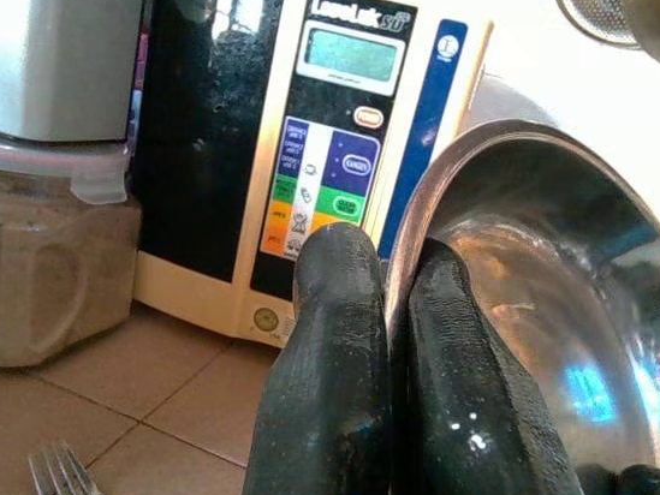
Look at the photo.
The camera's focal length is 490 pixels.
Camera distance of point [620, 118]? Answer: 44 cm
the camera and point [123, 71] less than 70 cm apart? Answer: Yes
Find which of point [598, 367] and point [93, 37] lies farther from the camera. Answer: Point [93, 37]
Depth of point [209, 1] from the viewer? Answer: 33 cm
What's the camera depth reading for point [637, 31]? Answer: 39 cm
